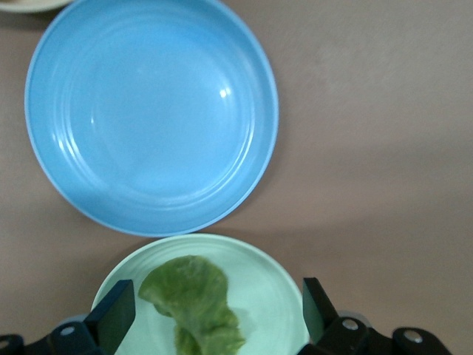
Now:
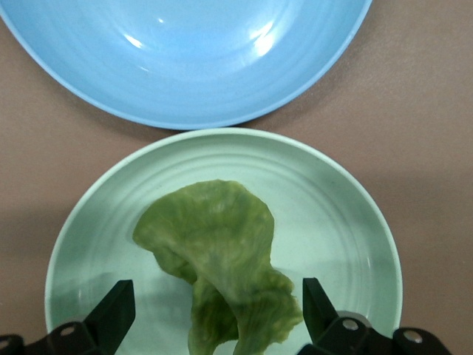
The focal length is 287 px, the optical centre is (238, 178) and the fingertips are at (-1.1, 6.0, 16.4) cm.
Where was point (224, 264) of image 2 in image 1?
[192, 314]
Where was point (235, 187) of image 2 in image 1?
[200, 260]
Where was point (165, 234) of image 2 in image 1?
[156, 296]
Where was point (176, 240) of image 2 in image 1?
[162, 301]
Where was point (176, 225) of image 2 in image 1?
[163, 290]
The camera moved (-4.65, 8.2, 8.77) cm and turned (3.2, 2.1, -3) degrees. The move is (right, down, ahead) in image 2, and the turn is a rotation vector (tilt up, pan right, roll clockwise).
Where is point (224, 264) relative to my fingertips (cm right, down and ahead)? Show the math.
In image 1: (192, 314)
Lens distortion: small
With the camera's turn undone = (192, 314) rotated by (-3.2, -2.1, 3) degrees = (172, 332)
Shift in y = 332 - 264 = 68 px
Pixels from centre = 332 - 178 = 154 px
Depth = (focal length * move down - pixels from centre * move ahead) / shift = (287 * 8.2 - 154 * 8.77) / 68 = (2353.4 - 1350.58) / 68 = 1002.82 / 68 = 14.7 cm
Right of the camera = (x - centre x) * depth / focal length = (224 - 238) * 14.7 / 287 = -0.7 cm
Down from the camera = (y - centre y) * depth / focal length = (264 - 178) * 14.7 / 287 = 4.4 cm
Offset = (right, down, depth) - fingertips = (-0.7, 4.4, 14.7) - (-1.1, 6.0, 16.4) = (0.4, -1.6, -1.7) cm
Is that point where the fingertips would close? maybe
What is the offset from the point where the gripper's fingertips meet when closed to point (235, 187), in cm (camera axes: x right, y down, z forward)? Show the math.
In image 1: (200, 260)
Lens distortion: small
With the camera's turn undone = (200, 260) rotated by (-3.2, -2.1, 3) degrees = (184, 276)
Shift in y = 276 - 187 = 89 px
Pixels from centre = 276 - 178 = 98 px
Depth = (focal length * move down - pixels from centre * move ahead) / shift = (287 * 8.2 - 98 * 8.77) / 89 = (2353.4 - 859.46) / 89 = 1493.94 / 89 = 16.8 cm
Right of the camera = (x - centre x) * depth / focal length = (235 - 238) * 16.8 / 287 = -0.2 cm
Down from the camera = (y - centre y) * depth / focal length = (187 - 178) * 16.8 / 287 = 0.5 cm
Offset = (right, down, depth) - fingertips = (-0.2, 0.5, 16.8) - (-1.1, 6.0, 16.4) = (0.9, -5.5, 0.4) cm
Is that point where the fingertips would close? no
